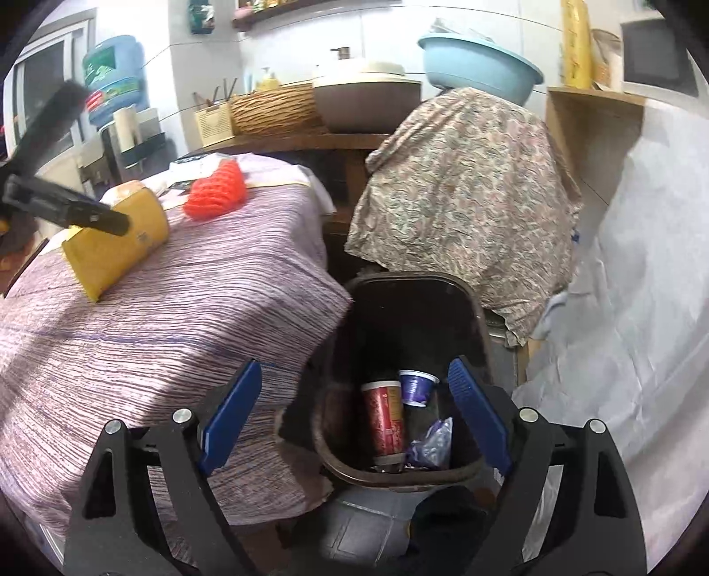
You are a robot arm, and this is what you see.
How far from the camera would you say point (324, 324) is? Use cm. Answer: 24.4 cm
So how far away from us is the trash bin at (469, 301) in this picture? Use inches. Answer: 14.3 in
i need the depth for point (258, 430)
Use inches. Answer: 8.0 in
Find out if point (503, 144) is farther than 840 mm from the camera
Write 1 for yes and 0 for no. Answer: 0
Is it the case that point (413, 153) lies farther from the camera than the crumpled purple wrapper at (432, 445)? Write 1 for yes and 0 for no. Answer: 1
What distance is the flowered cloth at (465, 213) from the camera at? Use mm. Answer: 592 mm
